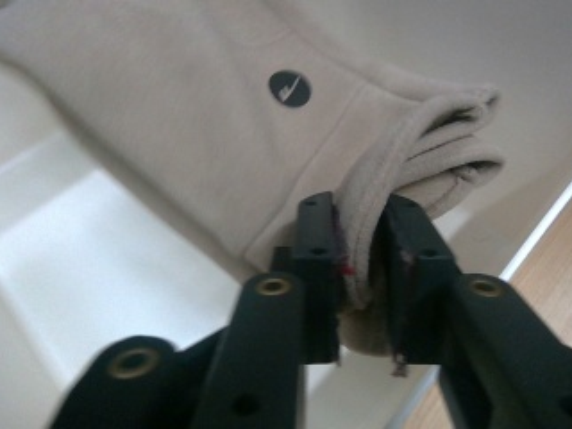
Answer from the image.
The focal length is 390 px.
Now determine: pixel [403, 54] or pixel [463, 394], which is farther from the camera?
Pixel [403, 54] sits farther back.

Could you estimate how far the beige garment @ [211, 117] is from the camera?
0.171 meters from the camera.

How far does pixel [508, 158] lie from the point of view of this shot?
Looks like 0.228 meters.

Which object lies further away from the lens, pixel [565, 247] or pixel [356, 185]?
Pixel [565, 247] is farther.

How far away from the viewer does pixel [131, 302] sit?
Roughly 0.208 meters.

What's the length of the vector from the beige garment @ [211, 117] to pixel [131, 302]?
I get 0.107 meters.

